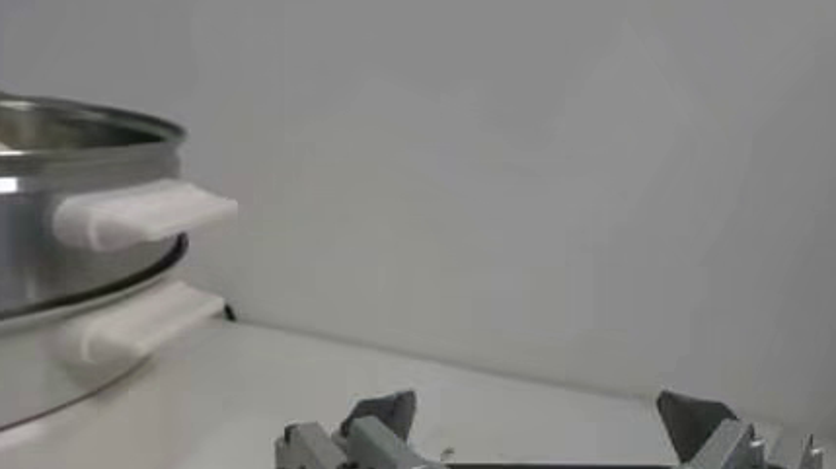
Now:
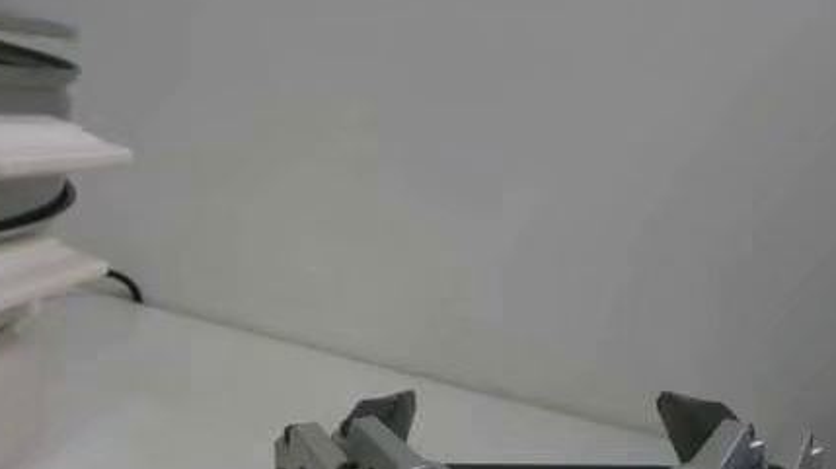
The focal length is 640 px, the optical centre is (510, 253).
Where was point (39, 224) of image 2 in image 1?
[169, 270]
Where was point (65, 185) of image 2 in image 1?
[181, 233]
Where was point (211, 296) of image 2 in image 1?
[296, 311]
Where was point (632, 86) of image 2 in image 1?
[672, 88]
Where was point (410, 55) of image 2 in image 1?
[460, 77]
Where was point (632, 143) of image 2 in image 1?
[676, 142]
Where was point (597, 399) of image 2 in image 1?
[658, 385]
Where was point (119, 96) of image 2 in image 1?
[202, 136]
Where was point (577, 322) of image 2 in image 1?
[635, 313]
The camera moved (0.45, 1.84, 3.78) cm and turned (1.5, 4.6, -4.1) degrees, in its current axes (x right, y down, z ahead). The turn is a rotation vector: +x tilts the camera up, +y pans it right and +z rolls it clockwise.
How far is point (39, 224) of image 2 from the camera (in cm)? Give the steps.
In image 1: (169, 270)
Lens distortion: small
With the camera's turn undone = (169, 270) rotated by (-1.5, -4.6, 4.1) degrees = (99, 260)
Shift in x = 99 - 39 = 60 px
Pixels from centre = 99 - 510 = -411 px
Depth = (focal length * move right - pixels from centre * move ahead) / shift = (640 * 0.45 - (-411) * 3.78) / 60 = (288 - (-1553.58)) / 60 = 1841.58 / 60 = 30.7 cm
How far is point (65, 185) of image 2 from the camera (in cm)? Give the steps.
In image 1: (181, 233)
Lens distortion: small
With the camera's turn undone = (181, 233) rotated by (-1.5, -4.6, 4.1) degrees = (115, 223)
Shift in x = 115 - 65 = 50 px
Pixels from centre = 115 - 510 = -395 px
Depth = (focal length * move right - pixels from centre * move ahead) / shift = (640 * 0.45 - (-395) * 3.78) / 50 = (288 - (-1493.1)) / 50 = 1781.1 / 50 = 35.6 cm
